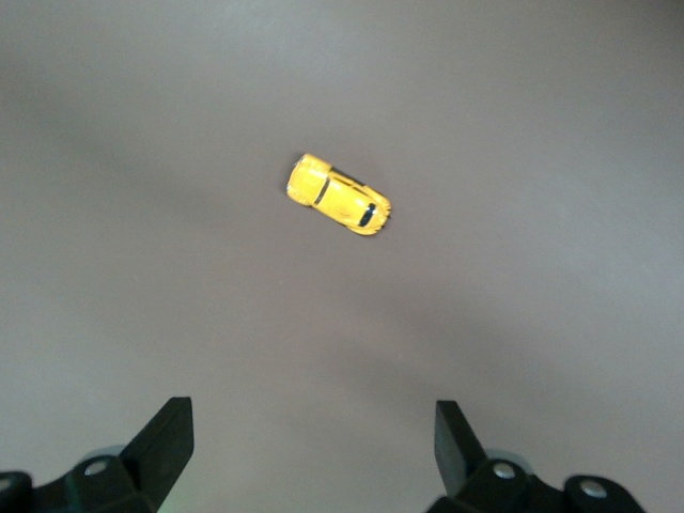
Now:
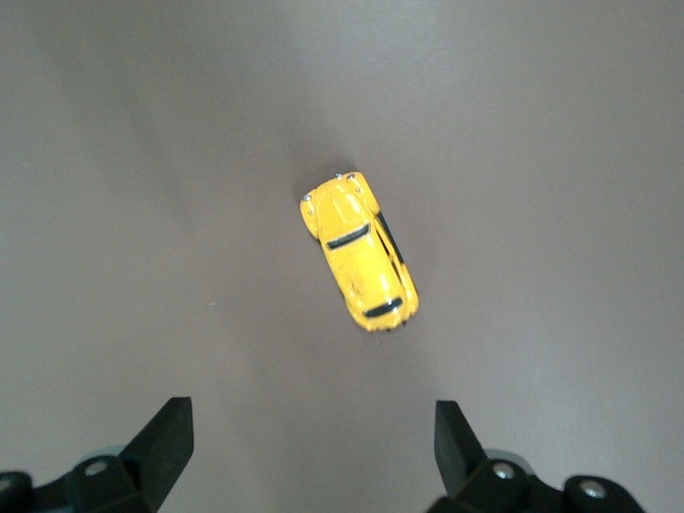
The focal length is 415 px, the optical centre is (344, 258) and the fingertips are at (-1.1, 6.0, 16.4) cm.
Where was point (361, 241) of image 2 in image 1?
[330, 188]
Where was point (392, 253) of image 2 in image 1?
[352, 183]
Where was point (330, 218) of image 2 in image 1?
[307, 189]
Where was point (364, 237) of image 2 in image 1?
[330, 185]
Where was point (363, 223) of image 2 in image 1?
[325, 178]
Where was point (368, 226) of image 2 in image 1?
[328, 178]
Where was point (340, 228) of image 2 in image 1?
[315, 189]
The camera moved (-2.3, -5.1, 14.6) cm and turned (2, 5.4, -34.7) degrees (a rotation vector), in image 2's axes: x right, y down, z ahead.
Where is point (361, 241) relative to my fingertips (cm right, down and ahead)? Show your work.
In image 1: (330, 188)
Lens distortion: small
Corrected for the turn = (330, 188) rotated by (-2, -5.4, 34.7) degrees = (331, 195)
Disparity in y = 195 - 241 = -46 px
Pixels from centre = 195 - 258 = -63 px
Depth = (focal length × move down - pixels from centre × move ahead) / disparity = (415 × (-5.1) - (-63) × 14.6) / (-46) = (-2116.5 - (-919.8)) / (-46) = -1196.7 / (-46) = 26.0 cm
Right of the camera = (x - centre x) × depth / focal length = (361 - 344) × 26.0 / 415 = 1.1 cm
Down from the camera = (y - centre y) × depth / focal length = (241 - 258) × 26.0 / 415 = -1.1 cm
From the fingertips = (right, down, depth) - fingertips = (1.1, -1.1, 26.0) - (-1.1, 6.0, 16.4) = (2.2, -7.1, 9.6) cm
Would closing now pinch that exact spot? no
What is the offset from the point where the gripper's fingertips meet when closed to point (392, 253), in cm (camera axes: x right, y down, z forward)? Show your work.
In image 1: (352, 183)
Lens distortion: small
Corrected for the turn = (352, 183) rotated by (-2, -5.4, 34.7) degrees = (352, 203)
Disparity in y = 203 - 253 = -50 px
Pixels from centre = 203 - 258 = -55 px
Depth = (focal length × move down - pixels from centre × move ahead) / disparity = (415 × (-5.1) - (-55) × 14.6) / (-50) = (-2116.5 - (-803)) / (-50) = -1313.5 / (-50) = 26.3 cm
Right of the camera = (x - centre x) × depth / focal length = (392 - 344) × 26.3 / 415 = 3.0 cm
Down from the camera = (y - centre y) × depth / focal length = (253 - 258) × 26.3 / 415 = -0.3 cm
From the fingertips = (right, down, depth) - fingertips = (3.0, -0.3, 26.3) - (-1.1, 6.0, 16.4) = (4.1, -6.3, 9.9) cm
Would closing now pinch that exact spot? no
